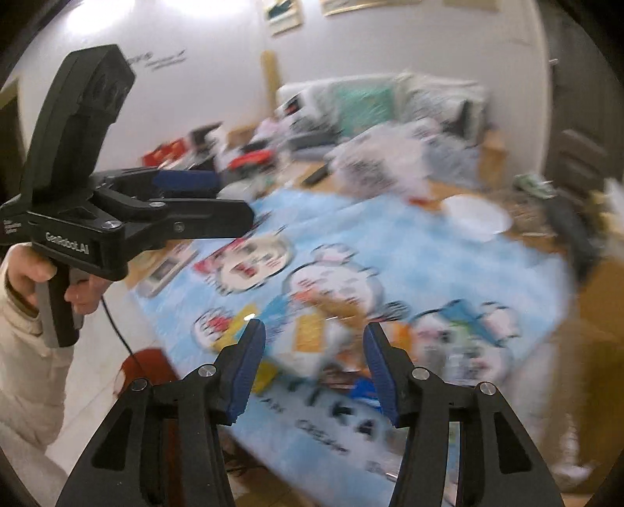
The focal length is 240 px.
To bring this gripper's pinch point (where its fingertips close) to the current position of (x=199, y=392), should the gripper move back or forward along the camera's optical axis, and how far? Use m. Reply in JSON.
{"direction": "back", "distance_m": 0.065}

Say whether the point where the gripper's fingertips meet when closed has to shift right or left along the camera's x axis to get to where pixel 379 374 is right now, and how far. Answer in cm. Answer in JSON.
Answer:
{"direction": "right", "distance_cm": 2.7}

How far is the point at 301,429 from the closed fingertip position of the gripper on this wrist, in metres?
0.145

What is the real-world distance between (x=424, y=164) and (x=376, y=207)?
0.175 meters

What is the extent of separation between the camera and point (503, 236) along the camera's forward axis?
0.366 metres

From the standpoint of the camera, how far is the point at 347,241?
0.419 m

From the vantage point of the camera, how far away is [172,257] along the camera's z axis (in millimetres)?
443

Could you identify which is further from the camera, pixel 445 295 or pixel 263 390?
pixel 445 295

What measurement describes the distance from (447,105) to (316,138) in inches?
35.96

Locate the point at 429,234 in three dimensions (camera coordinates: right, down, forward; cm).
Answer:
(21.9, -5.9, 40.3)

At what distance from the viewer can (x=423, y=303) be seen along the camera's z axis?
295mm

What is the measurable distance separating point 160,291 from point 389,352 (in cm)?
42.9

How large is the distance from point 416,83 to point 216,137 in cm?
149.5

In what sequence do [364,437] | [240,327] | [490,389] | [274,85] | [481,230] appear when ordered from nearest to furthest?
[490,389] → [364,437] → [240,327] → [481,230] → [274,85]

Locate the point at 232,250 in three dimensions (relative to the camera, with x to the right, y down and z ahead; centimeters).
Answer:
(-14.6, -3.0, 43.0)

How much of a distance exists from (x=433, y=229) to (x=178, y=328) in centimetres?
47.5

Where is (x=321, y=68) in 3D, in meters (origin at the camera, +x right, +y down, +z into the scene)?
(0.086, -1.652, 1.505)

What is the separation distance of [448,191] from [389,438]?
1.846ft

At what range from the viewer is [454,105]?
1.000m

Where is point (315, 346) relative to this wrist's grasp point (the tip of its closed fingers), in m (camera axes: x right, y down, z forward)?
(0.003, 0.040, 0.089)

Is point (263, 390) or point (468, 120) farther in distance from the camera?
point (468, 120)

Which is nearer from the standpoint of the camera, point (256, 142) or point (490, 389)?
point (490, 389)

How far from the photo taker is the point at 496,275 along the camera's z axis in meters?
0.303

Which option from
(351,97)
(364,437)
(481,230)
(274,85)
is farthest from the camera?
(274,85)

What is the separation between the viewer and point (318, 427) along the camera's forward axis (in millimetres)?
199

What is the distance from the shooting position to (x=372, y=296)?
0.319m

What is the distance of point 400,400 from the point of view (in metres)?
0.068
